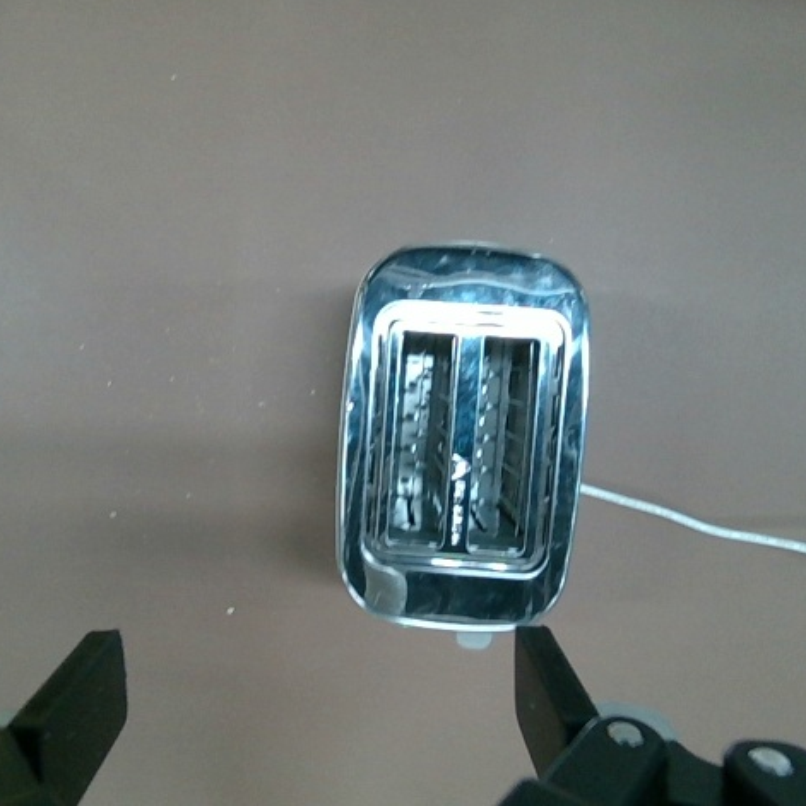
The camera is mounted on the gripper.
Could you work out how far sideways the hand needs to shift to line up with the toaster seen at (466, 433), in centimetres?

7.8 cm to the right

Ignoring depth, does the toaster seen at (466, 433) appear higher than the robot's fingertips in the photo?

Yes

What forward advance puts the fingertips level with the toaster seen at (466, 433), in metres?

Roughly 0.256 m

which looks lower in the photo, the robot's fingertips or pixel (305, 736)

Pixel (305, 736)

